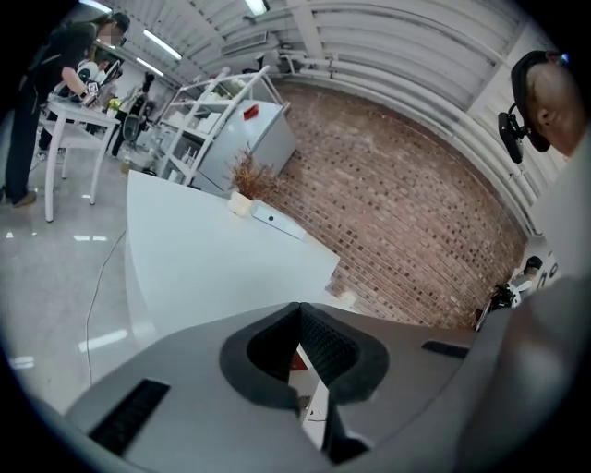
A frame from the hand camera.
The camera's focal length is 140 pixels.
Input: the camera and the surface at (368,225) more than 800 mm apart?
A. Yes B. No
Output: A
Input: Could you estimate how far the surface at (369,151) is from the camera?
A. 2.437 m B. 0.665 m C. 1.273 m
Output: C
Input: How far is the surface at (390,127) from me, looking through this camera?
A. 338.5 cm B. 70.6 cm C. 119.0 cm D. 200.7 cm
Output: C
